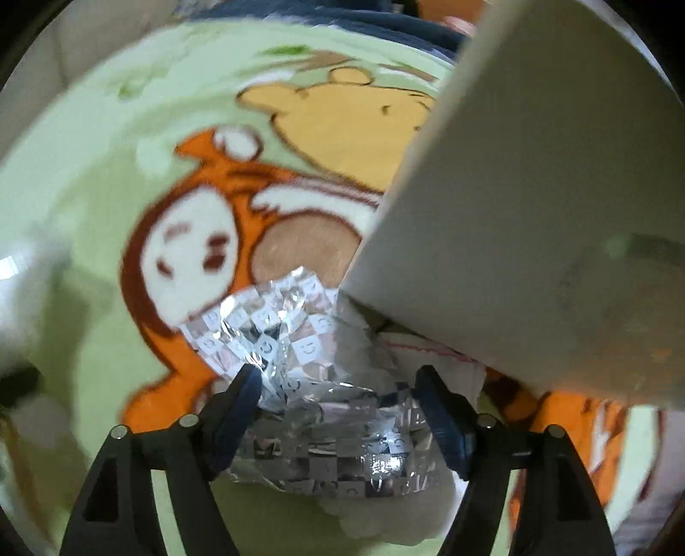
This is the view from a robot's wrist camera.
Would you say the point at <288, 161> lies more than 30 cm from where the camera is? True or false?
false

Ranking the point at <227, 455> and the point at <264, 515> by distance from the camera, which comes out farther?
the point at <264, 515>

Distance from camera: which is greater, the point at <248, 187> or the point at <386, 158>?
the point at <386, 158>

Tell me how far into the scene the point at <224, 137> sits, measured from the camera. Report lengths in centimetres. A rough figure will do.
19 cm

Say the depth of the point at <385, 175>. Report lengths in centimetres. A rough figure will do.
21 cm

